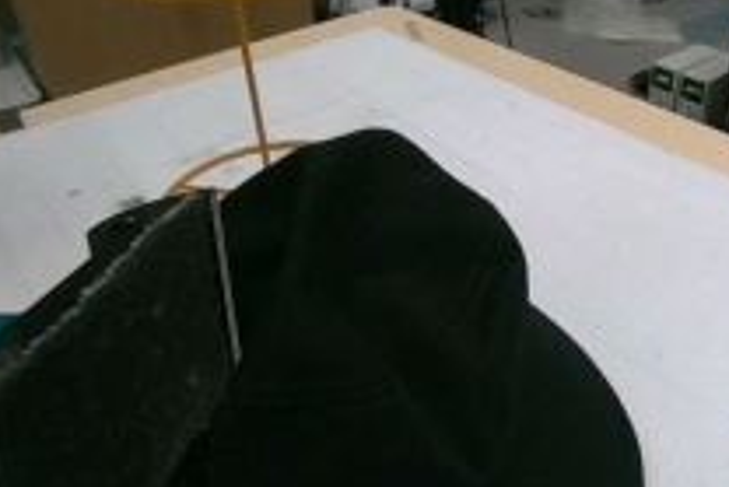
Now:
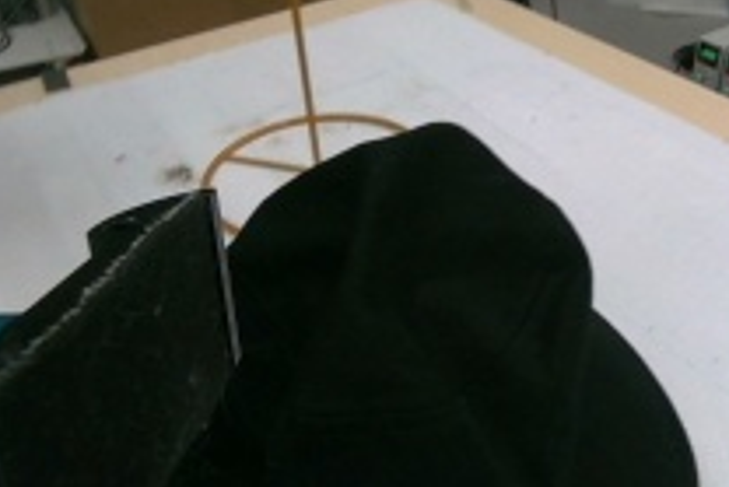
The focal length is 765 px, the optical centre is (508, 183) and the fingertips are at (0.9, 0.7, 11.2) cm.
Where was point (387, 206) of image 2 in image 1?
[324, 205]
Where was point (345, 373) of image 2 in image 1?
[285, 358]
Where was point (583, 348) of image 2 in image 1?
[519, 335]
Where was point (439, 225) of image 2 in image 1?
[376, 224]
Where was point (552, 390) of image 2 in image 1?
[487, 371]
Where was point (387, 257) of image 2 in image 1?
[324, 252]
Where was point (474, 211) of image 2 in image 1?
[410, 210]
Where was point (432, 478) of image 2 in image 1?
[373, 456]
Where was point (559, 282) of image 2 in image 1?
[493, 274]
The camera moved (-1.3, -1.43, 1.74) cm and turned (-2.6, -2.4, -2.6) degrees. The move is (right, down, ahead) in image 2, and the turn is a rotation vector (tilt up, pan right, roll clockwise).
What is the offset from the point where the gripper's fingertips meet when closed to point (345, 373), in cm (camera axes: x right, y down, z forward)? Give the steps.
Same point in image 1: (285, 358)
Lens distortion: small
Without the rotation = (285, 358) rotated by (2.6, 2.4, 2.6) degrees = (314, 311)
Parallax in y = 311 - 373 = -62 px
Pixels from centre = 311 - 183 = 128 px
Depth = (focal length * move down - pixels from centre * move ahead) / parallax = (765 * (-1.43) - 128 * 1.74) / (-62) = (-1093.95 - 222.72) / (-62) = -1316.67 / (-62) = 21.2 cm
Right of the camera = (x - centre x) * depth / focal length = (345 - 508) * 21.2 / 765 = -4.5 cm
Down from the camera = (y - centre y) * depth / focal length = (373 - 183) * 21.2 / 765 = 5.3 cm
From the fingertips = (right, down, depth) - fingertips = (-4.5, 5.3, 21.2) - (0.9, 0.7, 11.2) = (-5.4, 4.6, 10.0) cm
Would the fingertips close on that exact spot? no
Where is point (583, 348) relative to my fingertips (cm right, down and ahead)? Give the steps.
Same point in image 1: (519, 335)
Lens distortion: small
Without the rotation = (519, 335) rotated by (2.6, 2.4, 2.6) degrees = (545, 300)
Parallax in y = 300 - 348 = -48 px
Pixels from centre = 300 - 183 = 117 px
Depth = (focal length * move down - pixels from centre * move ahead) / parallax = (765 * (-1.43) - 117 * 1.74) / (-48) = (-1093.95 - 203.58) / (-48) = -1297.53 / (-48) = 27.0 cm
Right of the camera = (x - centre x) * depth / focal length = (583 - 508) * 27.0 / 765 = 2.6 cm
Down from the camera = (y - centre y) * depth / focal length = (348 - 183) * 27.0 / 765 = 5.8 cm
From the fingertips = (right, down, depth) - fingertips = (2.6, 5.8, 27.0) - (0.9, 0.7, 11.2) = (1.7, 5.1, 15.8) cm
Would the fingertips close on that exact spot? no
